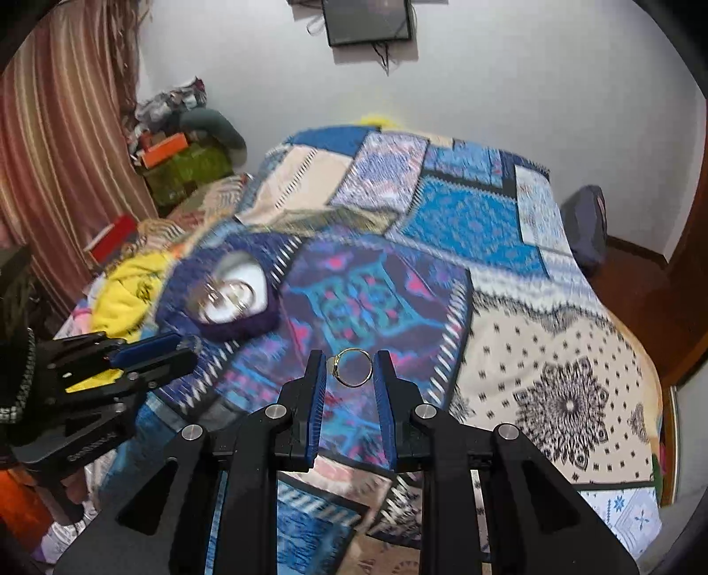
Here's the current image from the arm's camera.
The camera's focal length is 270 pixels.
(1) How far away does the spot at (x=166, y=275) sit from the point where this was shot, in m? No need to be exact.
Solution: Somewhere near 0.38 metres.
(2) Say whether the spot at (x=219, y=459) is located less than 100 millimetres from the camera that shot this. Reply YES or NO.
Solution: YES
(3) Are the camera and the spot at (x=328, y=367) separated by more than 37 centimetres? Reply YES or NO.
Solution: NO
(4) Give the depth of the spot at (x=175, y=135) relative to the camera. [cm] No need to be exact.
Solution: I'd say 112 centimetres.
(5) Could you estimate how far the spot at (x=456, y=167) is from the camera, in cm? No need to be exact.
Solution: Close to 55 centimetres.
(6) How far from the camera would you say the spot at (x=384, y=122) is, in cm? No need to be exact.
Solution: It's roughly 120 centimetres from the lens.
